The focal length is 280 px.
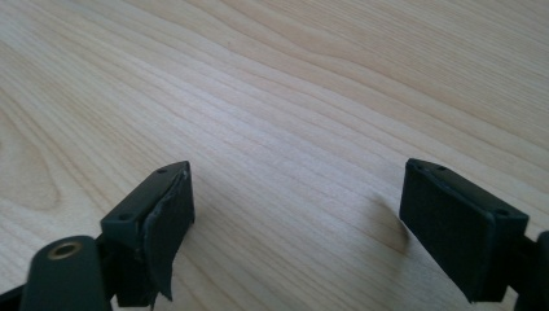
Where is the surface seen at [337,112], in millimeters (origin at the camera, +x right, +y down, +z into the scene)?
(31, -21, 137)

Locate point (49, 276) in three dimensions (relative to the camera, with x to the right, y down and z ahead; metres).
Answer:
(-0.041, 0.022, 0.051)

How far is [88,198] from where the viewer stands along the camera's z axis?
0.118m

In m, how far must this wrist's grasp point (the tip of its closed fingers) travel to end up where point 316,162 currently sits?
0.019

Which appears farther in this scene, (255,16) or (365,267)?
(255,16)

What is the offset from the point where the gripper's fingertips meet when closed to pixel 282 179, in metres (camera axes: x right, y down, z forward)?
(-0.005, 0.004, 0.012)

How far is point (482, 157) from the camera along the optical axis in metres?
0.132

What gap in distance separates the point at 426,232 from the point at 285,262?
0.176 ft

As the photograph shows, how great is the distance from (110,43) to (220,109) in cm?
7.0

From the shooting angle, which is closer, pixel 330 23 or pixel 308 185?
pixel 308 185

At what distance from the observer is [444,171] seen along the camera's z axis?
8.4 cm

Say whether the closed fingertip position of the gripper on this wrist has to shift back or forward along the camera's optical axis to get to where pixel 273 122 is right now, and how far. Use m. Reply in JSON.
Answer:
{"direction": "forward", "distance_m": 0.022}

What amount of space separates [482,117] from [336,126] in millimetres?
75

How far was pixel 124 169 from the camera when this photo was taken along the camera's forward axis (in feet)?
0.404

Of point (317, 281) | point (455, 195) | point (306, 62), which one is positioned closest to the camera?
point (455, 195)

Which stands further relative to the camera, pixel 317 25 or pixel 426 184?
pixel 317 25

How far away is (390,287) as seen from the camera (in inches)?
4.35

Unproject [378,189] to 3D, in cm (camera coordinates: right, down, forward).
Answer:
(4.6, 1.5, 12.4)

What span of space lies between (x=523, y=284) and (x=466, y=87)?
115 mm

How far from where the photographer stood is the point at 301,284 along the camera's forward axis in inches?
4.31

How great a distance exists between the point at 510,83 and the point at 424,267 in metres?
0.111

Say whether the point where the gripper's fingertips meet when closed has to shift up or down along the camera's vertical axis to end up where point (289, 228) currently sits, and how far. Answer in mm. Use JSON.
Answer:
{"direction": "down", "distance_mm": 24}

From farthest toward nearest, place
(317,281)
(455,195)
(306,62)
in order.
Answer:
(306,62)
(317,281)
(455,195)

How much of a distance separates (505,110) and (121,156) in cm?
18.8

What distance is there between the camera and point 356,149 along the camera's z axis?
0.131 metres

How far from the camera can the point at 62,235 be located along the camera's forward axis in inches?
4.45

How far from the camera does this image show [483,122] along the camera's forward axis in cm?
13.9
